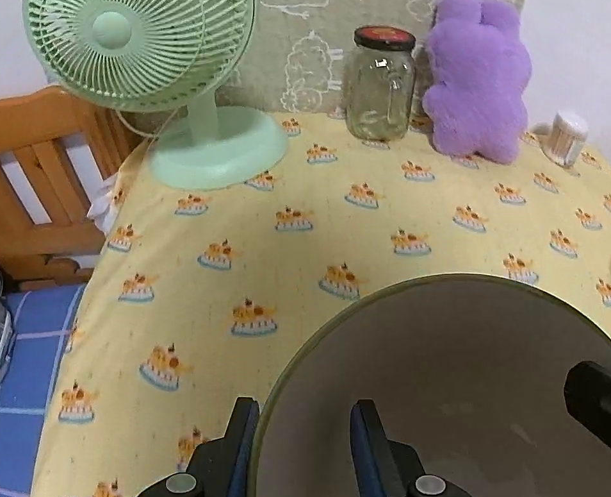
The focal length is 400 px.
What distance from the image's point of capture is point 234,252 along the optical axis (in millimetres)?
363

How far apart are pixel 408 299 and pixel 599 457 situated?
8.9 centimetres

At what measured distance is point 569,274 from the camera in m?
0.347

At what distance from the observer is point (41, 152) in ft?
1.782

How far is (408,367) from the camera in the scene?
12.5 cm

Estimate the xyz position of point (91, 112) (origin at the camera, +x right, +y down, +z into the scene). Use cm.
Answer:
(-30.8, -20.9, 49.1)

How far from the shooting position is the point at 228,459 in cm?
8.3

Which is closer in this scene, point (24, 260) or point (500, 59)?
point (500, 59)

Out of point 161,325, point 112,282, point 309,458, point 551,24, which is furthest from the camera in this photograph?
point 551,24

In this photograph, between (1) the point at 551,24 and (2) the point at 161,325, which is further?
(1) the point at 551,24

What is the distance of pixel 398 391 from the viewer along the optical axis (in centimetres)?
12.5

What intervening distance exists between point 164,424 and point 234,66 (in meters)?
0.300

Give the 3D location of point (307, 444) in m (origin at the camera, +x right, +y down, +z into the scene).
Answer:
(0.001, 0.056, 0.103)

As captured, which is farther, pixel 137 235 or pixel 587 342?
pixel 137 235

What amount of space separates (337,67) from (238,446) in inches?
20.55

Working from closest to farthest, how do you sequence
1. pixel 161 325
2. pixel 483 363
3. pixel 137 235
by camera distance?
pixel 483 363 → pixel 161 325 → pixel 137 235

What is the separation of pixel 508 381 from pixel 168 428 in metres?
0.232

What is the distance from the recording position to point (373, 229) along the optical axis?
38.5cm

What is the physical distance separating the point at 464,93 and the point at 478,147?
0.236 ft

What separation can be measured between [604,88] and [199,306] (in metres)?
0.682

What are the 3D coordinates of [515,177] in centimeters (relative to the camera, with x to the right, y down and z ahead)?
(27.0, -10.0, 45.5)

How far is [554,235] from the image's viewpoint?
384 mm

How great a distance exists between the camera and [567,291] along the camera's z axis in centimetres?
33.2
